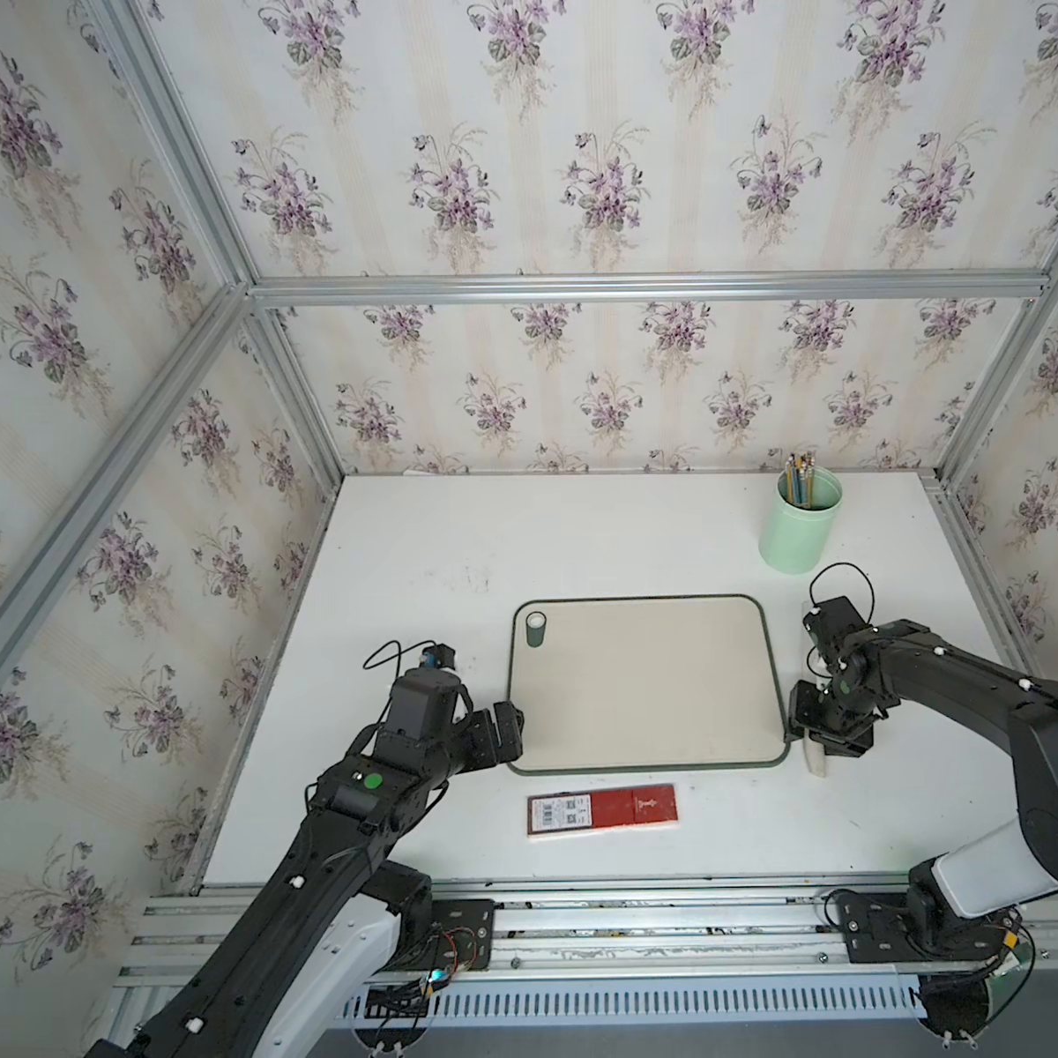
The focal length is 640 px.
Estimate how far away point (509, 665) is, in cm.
96.7
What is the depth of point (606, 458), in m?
1.248
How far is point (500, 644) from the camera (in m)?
0.988
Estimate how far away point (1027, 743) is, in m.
0.466
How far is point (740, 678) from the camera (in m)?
0.955
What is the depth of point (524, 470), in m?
1.263
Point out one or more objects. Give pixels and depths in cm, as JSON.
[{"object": "mint green pencil cup", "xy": [796, 532], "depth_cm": 102.8}, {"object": "beige green-rimmed cutting board", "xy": [635, 683], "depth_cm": 94.5}, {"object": "red rectangular box", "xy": [623, 807], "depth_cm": 82.6}, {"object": "coloured pencils bundle", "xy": [799, 470], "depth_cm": 99.4}]
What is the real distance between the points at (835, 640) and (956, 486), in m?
0.698
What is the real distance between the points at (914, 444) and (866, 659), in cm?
71.9
